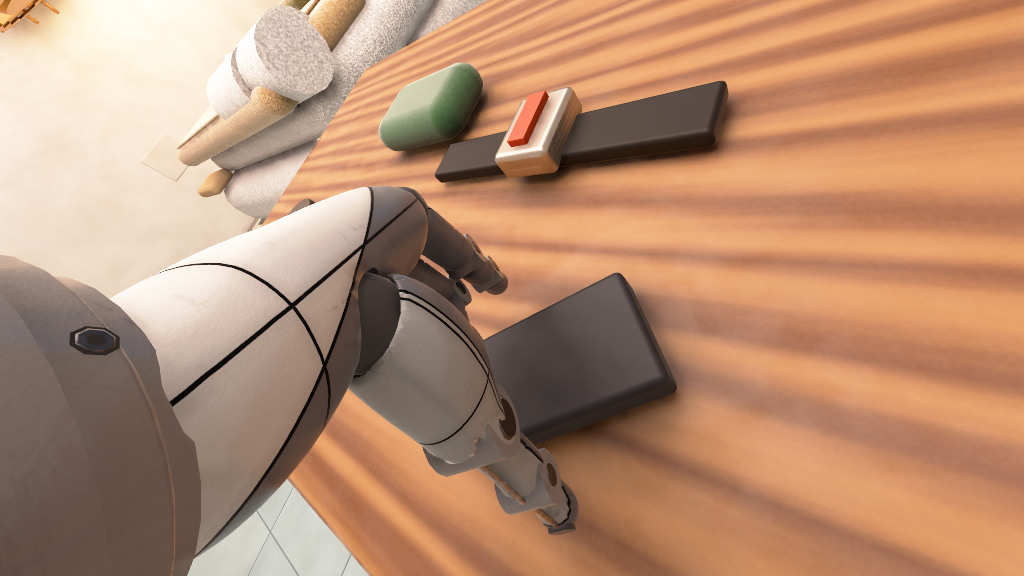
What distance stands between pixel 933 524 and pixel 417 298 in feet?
0.56

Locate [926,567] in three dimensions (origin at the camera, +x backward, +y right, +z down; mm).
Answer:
(-115, 126, 85)

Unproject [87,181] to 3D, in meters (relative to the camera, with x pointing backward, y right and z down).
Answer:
(-2.822, -3.161, -0.793)

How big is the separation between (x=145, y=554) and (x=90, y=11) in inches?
178.96

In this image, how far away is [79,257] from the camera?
2.83 m

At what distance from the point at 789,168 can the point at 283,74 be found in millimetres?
1474

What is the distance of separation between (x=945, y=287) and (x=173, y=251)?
4337 mm

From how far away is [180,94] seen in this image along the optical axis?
3158mm

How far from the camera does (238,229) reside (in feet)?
11.64

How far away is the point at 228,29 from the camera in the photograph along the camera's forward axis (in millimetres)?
3352

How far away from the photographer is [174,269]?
2.54 inches

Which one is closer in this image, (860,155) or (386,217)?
(386,217)

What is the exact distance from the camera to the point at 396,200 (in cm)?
11.5

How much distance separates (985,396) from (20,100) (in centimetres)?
444.6

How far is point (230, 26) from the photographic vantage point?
336.0 centimetres

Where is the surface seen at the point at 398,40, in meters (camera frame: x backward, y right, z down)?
(-1.536, -0.460, -1.003)

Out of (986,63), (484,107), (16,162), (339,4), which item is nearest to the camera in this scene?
(986,63)

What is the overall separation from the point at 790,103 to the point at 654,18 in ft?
0.56

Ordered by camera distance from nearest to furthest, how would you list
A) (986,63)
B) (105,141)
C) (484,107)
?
(986,63) → (484,107) → (105,141)

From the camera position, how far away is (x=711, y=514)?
0.15 meters

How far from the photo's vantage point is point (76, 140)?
9.067 ft

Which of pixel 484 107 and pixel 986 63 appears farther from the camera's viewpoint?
pixel 484 107

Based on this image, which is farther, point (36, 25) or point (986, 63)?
point (36, 25)
